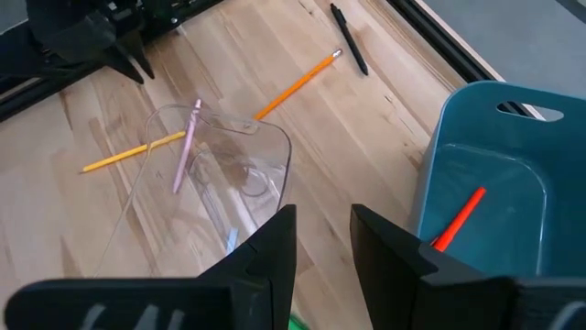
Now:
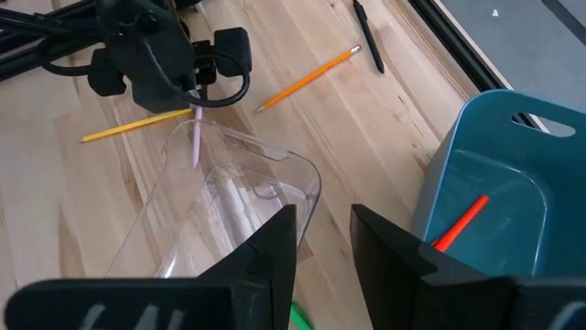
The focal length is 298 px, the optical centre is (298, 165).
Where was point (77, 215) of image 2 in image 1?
[79, 247]
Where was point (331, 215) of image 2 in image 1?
[330, 226]
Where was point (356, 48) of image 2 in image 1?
[338, 52]
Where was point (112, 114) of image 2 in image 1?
[105, 144]
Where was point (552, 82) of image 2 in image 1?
[551, 59]
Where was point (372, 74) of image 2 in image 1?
[356, 77]
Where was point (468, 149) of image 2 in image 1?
[459, 142]
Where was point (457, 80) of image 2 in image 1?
[442, 73]
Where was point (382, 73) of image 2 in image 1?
[366, 75]
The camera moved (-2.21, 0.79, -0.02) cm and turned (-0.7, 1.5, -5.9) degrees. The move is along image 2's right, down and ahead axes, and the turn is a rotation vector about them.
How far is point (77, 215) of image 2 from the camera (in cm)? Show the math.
Same point in image 1: (79, 247)
Lens distortion: small
With the camera's turn undone = (79, 247) rotated by (0.7, -1.5, 5.9) degrees = (60, 221)
Parallax in x = 60 - 77 = -17 px
Pixels from centre = 60 - 298 = -238 px
Depth = (focal length × move right - pixels from centre × move ahead) / parallax = (298 × (-2.21) - (-238) × (-0.02)) / (-17) = (-658.58 - 4.76) / (-17) = -663.34 / (-17) = 39.0 cm
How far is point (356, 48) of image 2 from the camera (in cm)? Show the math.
Same point in image 1: (338, 52)
Lens distortion: small
With the camera's turn undone = (338, 52) rotated by (0.7, -1.5, 5.9) degrees = (342, 53)
Parallax in x = 342 - 356 = -14 px
Pixels from centre = 342 - 298 = 44 px
Depth = (focal length × move right - pixels from centre × move ahead) / parallax = (298 × (-2.21) - 44 × (-0.02)) / (-14) = (-658.58 - (-0.88)) / (-14) = -657.7 / (-14) = 47.0 cm
